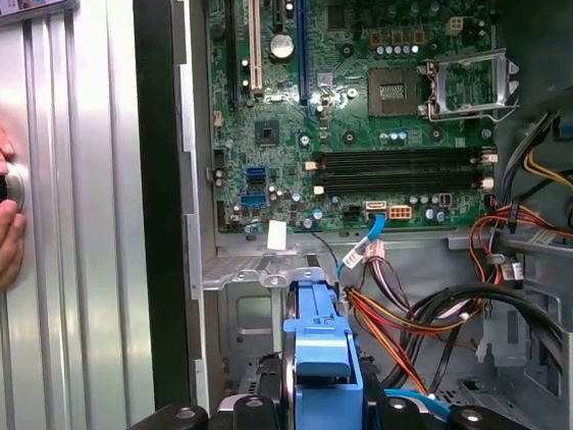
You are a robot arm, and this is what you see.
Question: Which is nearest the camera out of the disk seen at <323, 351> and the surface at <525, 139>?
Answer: Of the disk seen at <323, 351> and the surface at <525, 139>, the lower depth value goes to the disk seen at <323, 351>.

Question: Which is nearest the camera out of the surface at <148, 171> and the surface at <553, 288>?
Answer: Of the surface at <148, 171> and the surface at <553, 288>, the lower depth value goes to the surface at <148, 171>.

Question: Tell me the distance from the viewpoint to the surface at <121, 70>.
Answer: The range from the camera to the surface at <121, 70> is 37.3 centimetres.

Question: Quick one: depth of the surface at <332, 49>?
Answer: The surface at <332, 49> appears at a camera distance of 35.0 centimetres.

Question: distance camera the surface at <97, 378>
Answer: In camera coordinates, the surface at <97, 378> has a depth of 38.0 centimetres.

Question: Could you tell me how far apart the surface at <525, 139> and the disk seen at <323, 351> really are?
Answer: The disk seen at <323, 351> lies at a distance from the surface at <525, 139> of about 30.3 centimetres.

